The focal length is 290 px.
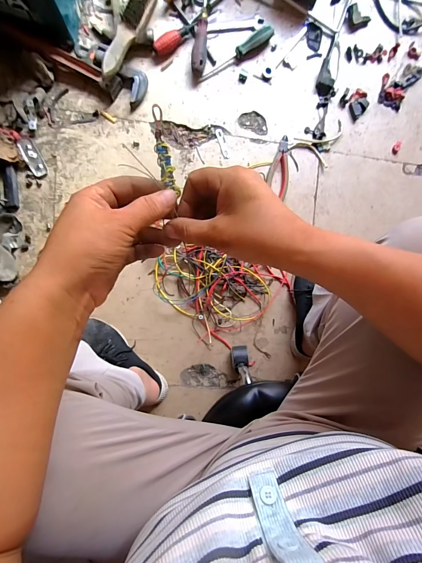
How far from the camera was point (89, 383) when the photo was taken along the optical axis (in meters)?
0.337

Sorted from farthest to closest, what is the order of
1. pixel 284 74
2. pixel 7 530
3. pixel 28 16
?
1. pixel 284 74
2. pixel 28 16
3. pixel 7 530

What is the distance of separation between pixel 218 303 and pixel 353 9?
2.414 ft

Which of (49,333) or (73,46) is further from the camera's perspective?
(73,46)

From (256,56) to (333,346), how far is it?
71.1cm

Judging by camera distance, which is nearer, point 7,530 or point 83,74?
point 7,530

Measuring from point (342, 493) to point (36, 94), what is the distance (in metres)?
0.870

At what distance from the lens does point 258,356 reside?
2.271ft

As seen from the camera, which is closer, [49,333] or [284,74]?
[49,333]

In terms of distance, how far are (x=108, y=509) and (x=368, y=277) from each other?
0.334 m

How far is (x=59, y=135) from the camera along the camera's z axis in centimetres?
72.0

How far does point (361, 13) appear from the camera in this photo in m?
0.750

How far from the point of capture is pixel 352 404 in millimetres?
337

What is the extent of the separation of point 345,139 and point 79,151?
0.618 meters

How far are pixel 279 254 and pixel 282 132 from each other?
60.5 centimetres

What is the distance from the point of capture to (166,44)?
2.388 ft

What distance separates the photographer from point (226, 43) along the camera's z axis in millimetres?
747

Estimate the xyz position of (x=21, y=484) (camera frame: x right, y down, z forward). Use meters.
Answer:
(-0.135, 0.148, 0.201)

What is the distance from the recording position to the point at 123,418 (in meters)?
0.325

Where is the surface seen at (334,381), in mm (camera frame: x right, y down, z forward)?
(165, 136, 353)

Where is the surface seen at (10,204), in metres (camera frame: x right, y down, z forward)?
(-0.422, -0.151, 0.697)

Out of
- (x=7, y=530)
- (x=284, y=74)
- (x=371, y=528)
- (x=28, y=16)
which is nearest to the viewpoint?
(x=371, y=528)

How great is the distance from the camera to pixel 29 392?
207 millimetres
